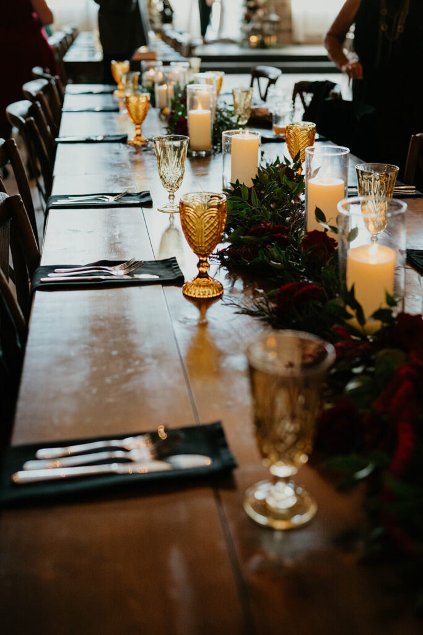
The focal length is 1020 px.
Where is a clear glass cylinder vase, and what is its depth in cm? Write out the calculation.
Pixel: (371, 255)
Endpoints: (370, 196), (373, 332)
Span in the image = √((373 - 370)² + (332 - 196)²) = 136 px
Actual span ≈ 17.2 cm
Distance from the camera = focal length · actual span / span in the image = 1020 · 17.2 / 136 = 129.0 cm
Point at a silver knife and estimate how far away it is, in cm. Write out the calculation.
Pixel: (112, 469)
Endpoints: (11, 479), (211, 459)
Span in the image = √((211 - 11)² + (479 - 459)²) = 201 px
Actual span ≈ 21.3 cm
Distance from the camera = focal length · actual span / span in the image = 1020 · 21.3 / 201 = 108.1 cm
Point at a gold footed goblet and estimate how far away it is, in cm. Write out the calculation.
Pixel: (285, 421)
Endpoints: (278, 528), (291, 332)
Span in the image = √((291 - 278)² + (528 - 332)²) = 196 px
Actual span ≈ 19.4 cm
Distance from the camera = focal length · actual span / span in the image = 1020 · 19.4 / 196 = 101.0 cm
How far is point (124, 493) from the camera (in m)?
1.06
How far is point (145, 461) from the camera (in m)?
1.09
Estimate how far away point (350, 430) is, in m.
1.07
